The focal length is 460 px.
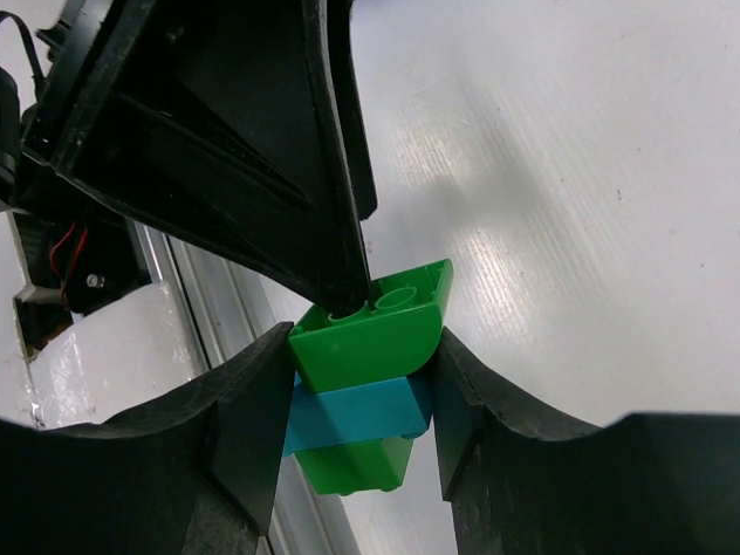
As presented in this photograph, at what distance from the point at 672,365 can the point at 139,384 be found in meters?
0.353

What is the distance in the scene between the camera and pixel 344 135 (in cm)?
19.2

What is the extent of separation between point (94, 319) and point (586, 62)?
399 millimetres

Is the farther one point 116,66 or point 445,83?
point 445,83

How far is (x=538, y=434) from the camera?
0.062 m

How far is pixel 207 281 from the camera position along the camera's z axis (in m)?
0.351

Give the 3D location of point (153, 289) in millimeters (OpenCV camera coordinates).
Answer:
(-162, 9, 346)

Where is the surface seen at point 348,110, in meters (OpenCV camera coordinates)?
(-0.009, -0.068, 0.188)

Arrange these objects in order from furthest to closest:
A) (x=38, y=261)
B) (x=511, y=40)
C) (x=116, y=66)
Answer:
(x=38, y=261), (x=511, y=40), (x=116, y=66)

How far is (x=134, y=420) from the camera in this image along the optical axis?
7.3cm

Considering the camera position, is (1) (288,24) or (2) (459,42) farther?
(2) (459,42)

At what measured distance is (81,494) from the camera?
0.158 ft

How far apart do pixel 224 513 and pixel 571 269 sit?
25.2cm

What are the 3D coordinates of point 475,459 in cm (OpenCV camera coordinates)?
(1.8, 3.0, 7.6)

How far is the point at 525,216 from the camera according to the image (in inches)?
11.44

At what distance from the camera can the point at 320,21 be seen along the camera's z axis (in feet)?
0.310

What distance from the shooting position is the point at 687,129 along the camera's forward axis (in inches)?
10.74

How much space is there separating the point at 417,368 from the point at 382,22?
0.995 feet

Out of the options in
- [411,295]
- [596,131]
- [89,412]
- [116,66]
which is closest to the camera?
[116,66]

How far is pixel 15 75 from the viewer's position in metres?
0.420

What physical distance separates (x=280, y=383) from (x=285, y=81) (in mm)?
75

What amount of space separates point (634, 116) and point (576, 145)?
3.9 centimetres
